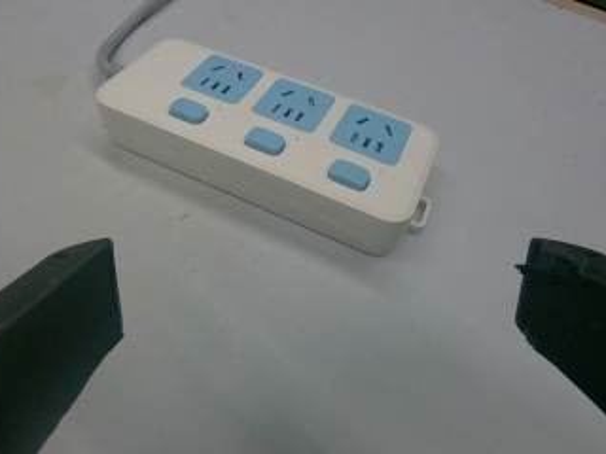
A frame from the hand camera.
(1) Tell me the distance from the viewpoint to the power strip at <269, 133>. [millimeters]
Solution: Looks like 193mm.
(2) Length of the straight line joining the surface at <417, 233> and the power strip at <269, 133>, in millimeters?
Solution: They're about 88mm apart.
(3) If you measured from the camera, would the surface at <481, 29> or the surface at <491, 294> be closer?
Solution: The surface at <491, 294> is the nearer one.
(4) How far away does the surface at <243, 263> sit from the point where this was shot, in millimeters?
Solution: I'd say 186mm.
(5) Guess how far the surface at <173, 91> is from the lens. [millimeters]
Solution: Depth: 207mm.
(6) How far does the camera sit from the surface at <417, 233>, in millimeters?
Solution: That's 209mm.
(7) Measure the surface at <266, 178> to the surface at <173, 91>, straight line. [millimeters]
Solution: They're about 72mm apart.
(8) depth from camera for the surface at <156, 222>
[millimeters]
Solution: 193mm, roughly.
